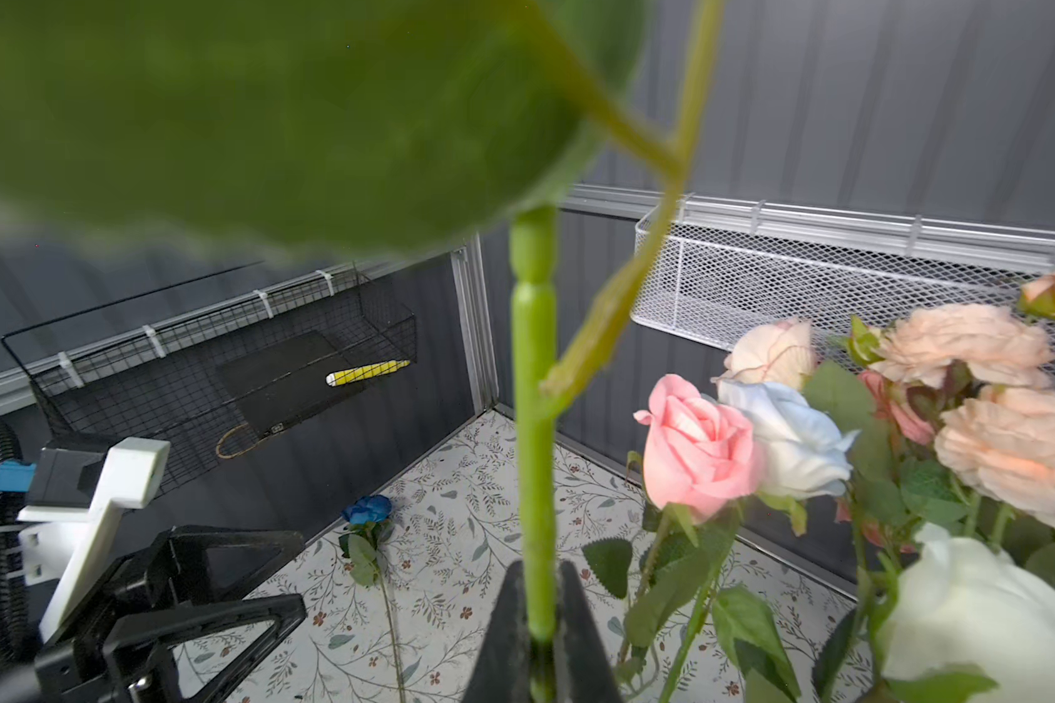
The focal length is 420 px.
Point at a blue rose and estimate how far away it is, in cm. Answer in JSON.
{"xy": [372, 510], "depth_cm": 68.0}
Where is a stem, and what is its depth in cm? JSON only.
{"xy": [705, 591], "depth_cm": 22.4}
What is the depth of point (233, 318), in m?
0.558
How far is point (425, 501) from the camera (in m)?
0.753
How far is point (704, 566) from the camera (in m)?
0.209
